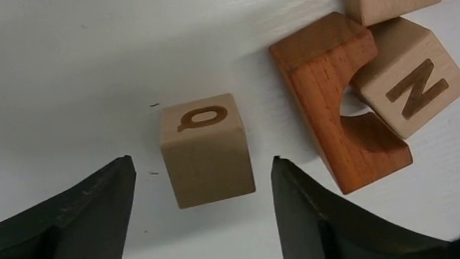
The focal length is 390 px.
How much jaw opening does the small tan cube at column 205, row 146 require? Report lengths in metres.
0.029 metres

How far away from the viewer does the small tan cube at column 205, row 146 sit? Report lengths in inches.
5.3 inches

